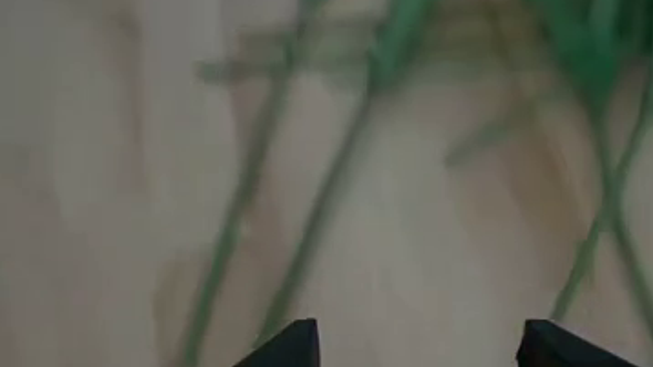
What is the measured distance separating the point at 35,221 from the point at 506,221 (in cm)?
22.0

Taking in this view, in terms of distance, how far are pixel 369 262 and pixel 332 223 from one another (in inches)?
0.97

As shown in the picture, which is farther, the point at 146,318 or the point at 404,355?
the point at 146,318

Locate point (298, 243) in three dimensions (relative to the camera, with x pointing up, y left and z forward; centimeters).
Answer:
(-2.7, 1.2, 26.0)

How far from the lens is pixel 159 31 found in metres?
0.33

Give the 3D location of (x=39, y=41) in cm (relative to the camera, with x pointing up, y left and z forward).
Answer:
(7.8, 15.9, 34.9)

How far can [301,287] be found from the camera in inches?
9.84

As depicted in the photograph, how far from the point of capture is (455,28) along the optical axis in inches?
11.62

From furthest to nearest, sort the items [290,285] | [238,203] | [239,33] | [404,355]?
[239,33]
[238,203]
[290,285]
[404,355]

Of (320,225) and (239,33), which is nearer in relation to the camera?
(320,225)

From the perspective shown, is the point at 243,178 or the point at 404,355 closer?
the point at 404,355

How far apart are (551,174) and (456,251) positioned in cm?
5.4

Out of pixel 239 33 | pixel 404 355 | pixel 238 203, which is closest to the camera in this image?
pixel 404 355

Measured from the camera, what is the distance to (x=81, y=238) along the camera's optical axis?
11.18 inches

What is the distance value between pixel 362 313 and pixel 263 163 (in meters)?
0.09

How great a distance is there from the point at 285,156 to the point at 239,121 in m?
0.03

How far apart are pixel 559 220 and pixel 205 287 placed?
0.504 ft

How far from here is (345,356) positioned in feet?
0.76

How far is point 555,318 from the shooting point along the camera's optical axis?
0.728ft

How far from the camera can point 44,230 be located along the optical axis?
0.29 m

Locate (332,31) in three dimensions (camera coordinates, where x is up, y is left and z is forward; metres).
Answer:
(0.076, -0.004, 0.310)

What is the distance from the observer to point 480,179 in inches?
10.06

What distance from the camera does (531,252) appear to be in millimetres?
236
